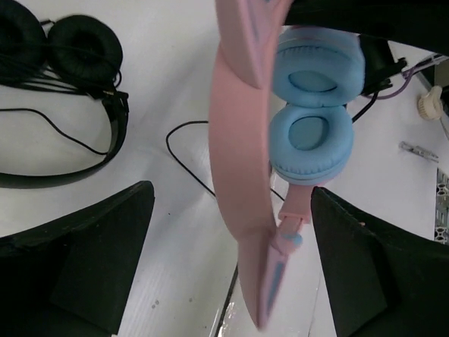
how far the headphones seen at (80, 48) from gripper fingers
A rough figure will do. Reply in plain English.

Distance from the claw tips to the headphones seen at (80, 48) is estimated at 23 cm.

